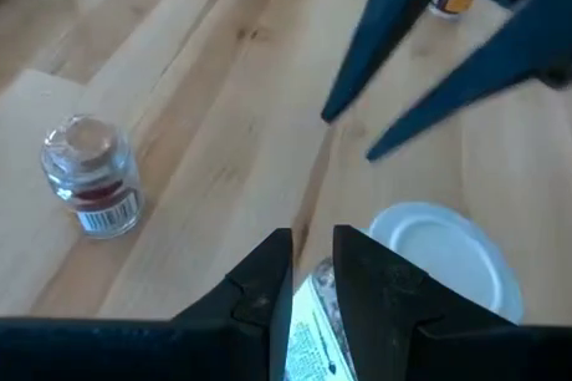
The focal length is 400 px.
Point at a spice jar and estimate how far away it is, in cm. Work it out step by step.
Position in the image: (88, 162)
Edges: (58, 194), (133, 157)
Span in pixels = sqrt((133 - 58)^2 + (194 - 157)^2) = 84 px
Physical span: about 3.7 cm
Distance from the camera = focal length * physical span / span in pixels = 400 * 3.7 / 84 = 17.6 cm
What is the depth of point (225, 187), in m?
0.24
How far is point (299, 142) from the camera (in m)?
0.27
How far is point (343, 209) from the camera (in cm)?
24.4
